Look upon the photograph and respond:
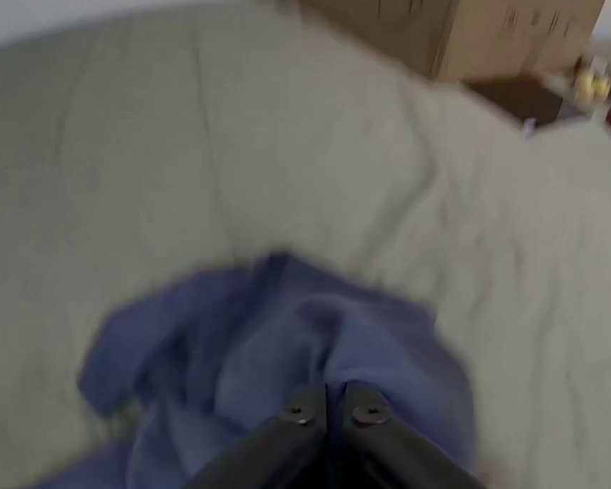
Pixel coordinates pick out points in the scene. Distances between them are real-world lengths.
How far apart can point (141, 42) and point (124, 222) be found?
1.515 feet

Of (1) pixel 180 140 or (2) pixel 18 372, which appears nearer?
(2) pixel 18 372

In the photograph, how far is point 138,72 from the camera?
0.564 metres

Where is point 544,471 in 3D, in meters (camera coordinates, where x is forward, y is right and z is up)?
(0.246, 0.181, -0.183)

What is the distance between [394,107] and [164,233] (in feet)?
1.239

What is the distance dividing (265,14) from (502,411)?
84.4 centimetres

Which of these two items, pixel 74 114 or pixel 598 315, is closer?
pixel 598 315

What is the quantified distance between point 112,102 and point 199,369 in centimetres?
42.4

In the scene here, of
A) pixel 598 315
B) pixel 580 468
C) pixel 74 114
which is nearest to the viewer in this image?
pixel 580 468

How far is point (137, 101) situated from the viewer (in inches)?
19.93

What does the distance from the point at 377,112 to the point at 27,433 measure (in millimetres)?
546

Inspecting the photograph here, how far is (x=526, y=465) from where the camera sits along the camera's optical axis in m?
0.250

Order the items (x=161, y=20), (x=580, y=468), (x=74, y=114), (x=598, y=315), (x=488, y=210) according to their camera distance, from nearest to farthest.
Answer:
(x=580, y=468) < (x=598, y=315) < (x=488, y=210) < (x=74, y=114) < (x=161, y=20)

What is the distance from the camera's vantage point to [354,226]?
39.4 centimetres

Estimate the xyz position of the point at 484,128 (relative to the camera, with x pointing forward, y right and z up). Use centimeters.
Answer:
(55.0, 27.1, 17.4)

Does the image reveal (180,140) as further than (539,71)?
No

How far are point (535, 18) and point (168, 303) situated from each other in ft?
2.573

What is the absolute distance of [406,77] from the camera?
634 millimetres

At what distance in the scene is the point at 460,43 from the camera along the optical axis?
58.2 centimetres

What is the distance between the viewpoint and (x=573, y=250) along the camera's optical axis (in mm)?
402

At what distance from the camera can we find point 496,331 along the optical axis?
12.88 inches

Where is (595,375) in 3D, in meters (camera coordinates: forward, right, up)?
(0.300, 0.268, -0.130)

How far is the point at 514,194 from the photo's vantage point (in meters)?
0.454
